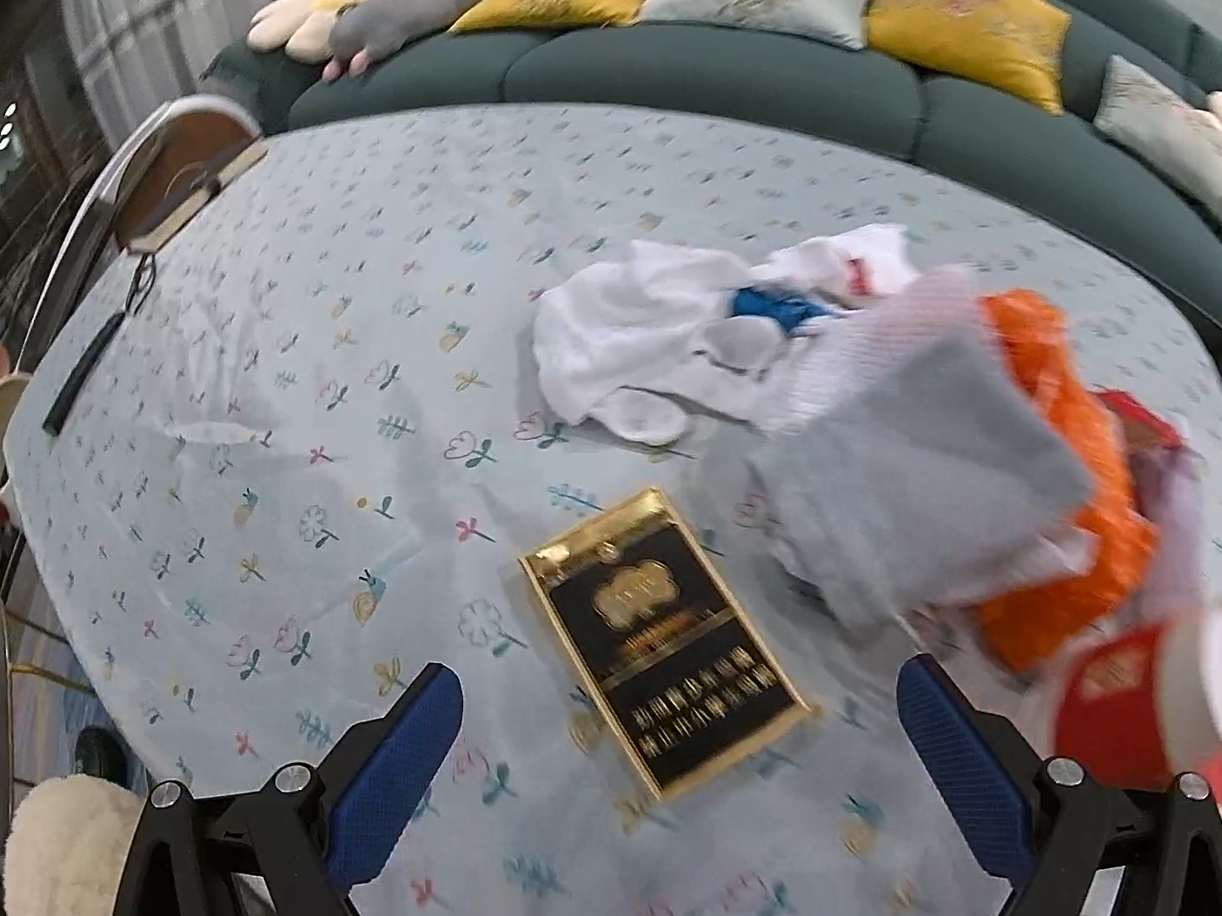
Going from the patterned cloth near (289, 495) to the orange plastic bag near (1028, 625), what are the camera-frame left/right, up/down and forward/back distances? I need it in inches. right 11.9in, down 1.9in, back 1.6in
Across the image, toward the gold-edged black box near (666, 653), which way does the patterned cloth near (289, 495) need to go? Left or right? right
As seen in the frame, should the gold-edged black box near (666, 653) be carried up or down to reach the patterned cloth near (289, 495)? up
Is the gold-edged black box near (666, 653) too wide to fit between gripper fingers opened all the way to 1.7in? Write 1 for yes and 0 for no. 1
